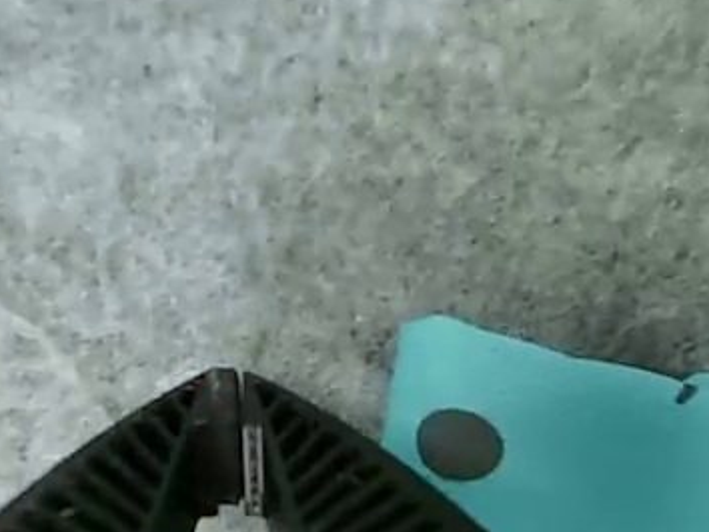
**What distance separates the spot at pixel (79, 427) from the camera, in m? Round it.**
Roughly 0.13 metres

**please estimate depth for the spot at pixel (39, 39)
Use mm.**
Roughly 116 millimetres

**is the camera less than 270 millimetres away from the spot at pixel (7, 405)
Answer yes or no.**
Yes

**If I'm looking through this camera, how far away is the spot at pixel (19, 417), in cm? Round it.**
Roughly 13 centimetres

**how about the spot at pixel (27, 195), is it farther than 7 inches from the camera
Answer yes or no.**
No

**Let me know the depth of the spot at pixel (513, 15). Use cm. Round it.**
Roughly 12 centimetres

